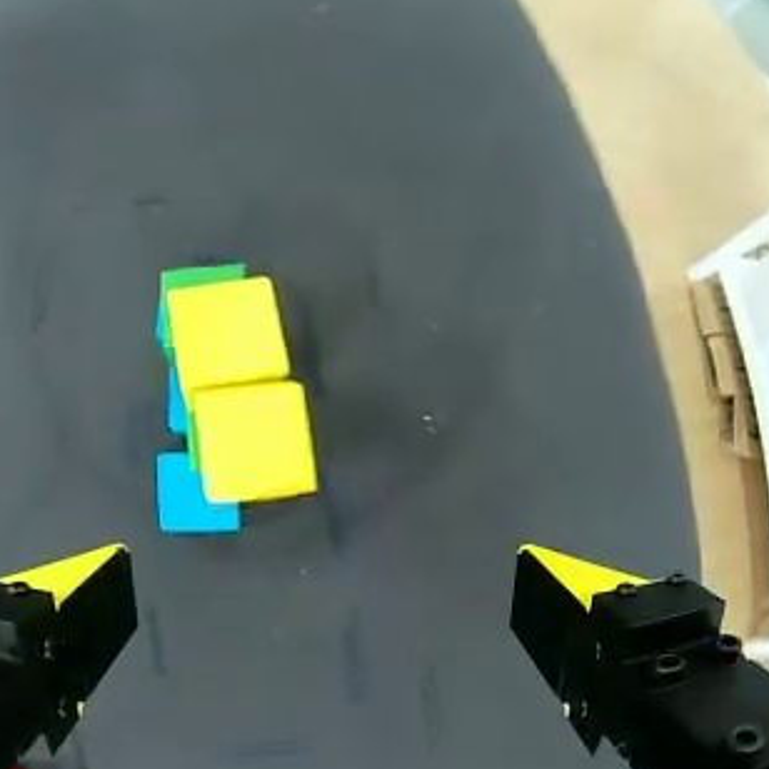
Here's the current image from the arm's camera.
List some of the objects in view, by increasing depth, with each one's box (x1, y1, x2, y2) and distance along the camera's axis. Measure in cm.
1. yellow cube: [192, 380, 317, 504], 14.0 cm
2. yellow cube: [167, 277, 290, 409], 14.8 cm
3. green cube: [155, 262, 247, 355], 17.8 cm
4. blue cube: [155, 452, 242, 534], 18.4 cm

